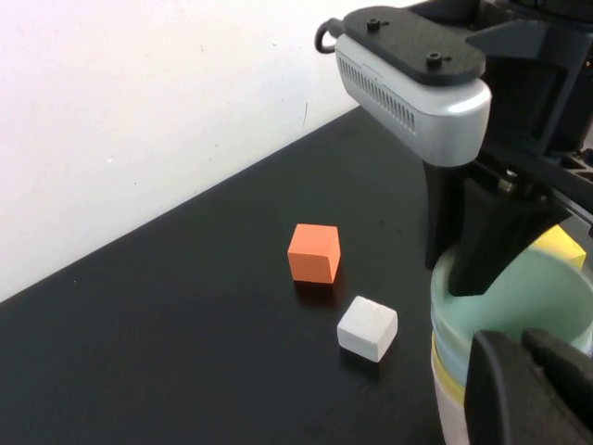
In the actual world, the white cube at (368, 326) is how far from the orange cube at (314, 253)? ~81 mm.
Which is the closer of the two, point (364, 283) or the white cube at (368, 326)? The white cube at (368, 326).
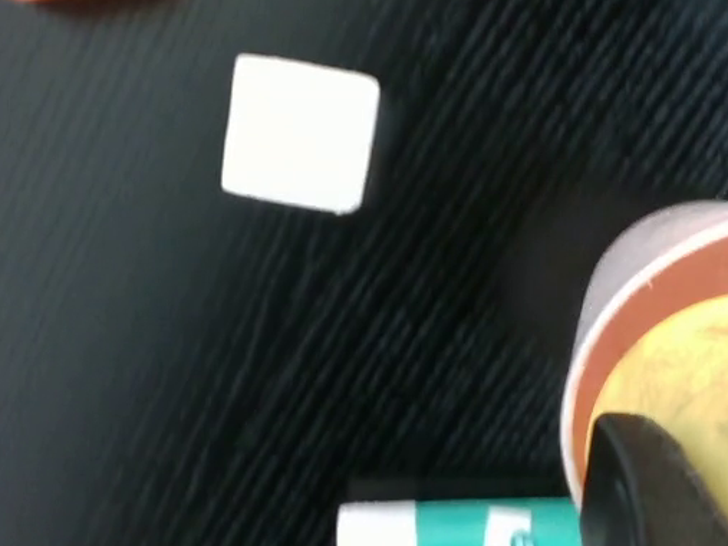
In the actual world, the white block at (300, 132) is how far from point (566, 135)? ~75 mm.
